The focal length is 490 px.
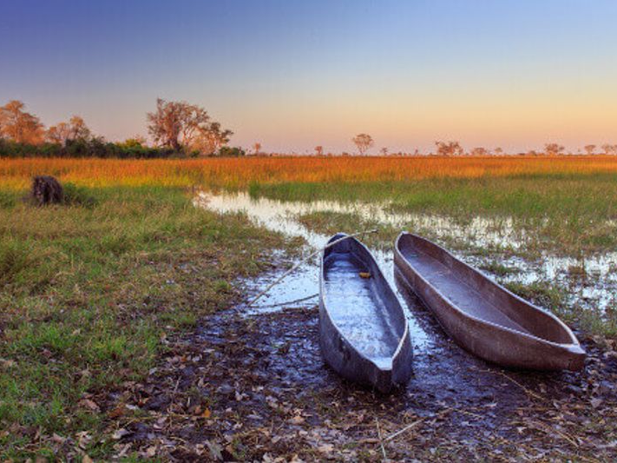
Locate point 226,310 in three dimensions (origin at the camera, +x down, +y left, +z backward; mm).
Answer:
(1031, 1078, -6440)

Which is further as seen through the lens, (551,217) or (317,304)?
(551,217)

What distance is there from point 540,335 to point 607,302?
7.63 feet

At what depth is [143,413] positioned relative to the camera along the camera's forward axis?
151 inches

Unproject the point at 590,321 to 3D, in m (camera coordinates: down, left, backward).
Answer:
(1.07, -3.34, -5.91)

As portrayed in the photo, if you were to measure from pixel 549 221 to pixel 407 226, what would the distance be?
335cm

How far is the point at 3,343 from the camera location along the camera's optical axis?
15.8 ft

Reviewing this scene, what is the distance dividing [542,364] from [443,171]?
21561 mm

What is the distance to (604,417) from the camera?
3931 millimetres

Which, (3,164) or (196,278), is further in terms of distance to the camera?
(3,164)

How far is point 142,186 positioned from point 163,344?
46.7ft

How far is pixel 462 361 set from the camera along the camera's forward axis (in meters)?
4.96

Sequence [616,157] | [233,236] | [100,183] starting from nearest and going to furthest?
1. [233,236]
2. [100,183]
3. [616,157]

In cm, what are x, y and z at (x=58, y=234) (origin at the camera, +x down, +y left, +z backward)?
(5, 478, -937)

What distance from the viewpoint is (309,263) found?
9041 millimetres

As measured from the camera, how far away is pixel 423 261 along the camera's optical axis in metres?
8.53

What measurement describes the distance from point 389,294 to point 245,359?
189 cm

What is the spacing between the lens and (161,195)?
15.6m

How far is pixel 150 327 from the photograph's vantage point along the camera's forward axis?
555cm

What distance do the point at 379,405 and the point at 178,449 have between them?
1.63 m

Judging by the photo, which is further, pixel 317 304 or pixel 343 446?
pixel 317 304

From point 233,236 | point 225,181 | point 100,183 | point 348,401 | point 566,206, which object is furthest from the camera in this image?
point 225,181

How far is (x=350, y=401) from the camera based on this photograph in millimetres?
4128
